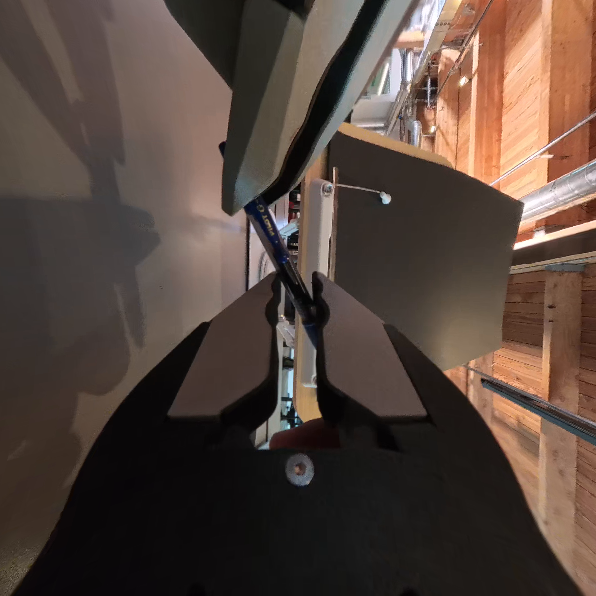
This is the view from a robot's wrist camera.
[request] Tell me the distance between the camera and the point at (530, 243).
(A) 406.1 cm (B) 226.6 cm
[reply] B
[request] Could you work out the distance between the point at (537, 408) and the point at (223, 105)?
(A) 510.0 cm (B) 348.7 cm
[reply] B
[request] Let me know the depth of the point at (373, 407).
(A) 6.6 cm (B) 10.5 cm
[reply] A
[request] I'd like the distance from the camera to the point at (223, 105).
(A) 21.9 cm (B) 7.1 cm (C) 12.5 cm
[reply] A
[request] i need the depth for the point at (577, 245)
(A) 127.5 cm (B) 180.0 cm
[reply] B
[request] Depth estimate for the point at (537, 408), please.
(A) 383.4 cm (B) 242.8 cm (C) 956.1 cm (D) 605.5 cm
[reply] B
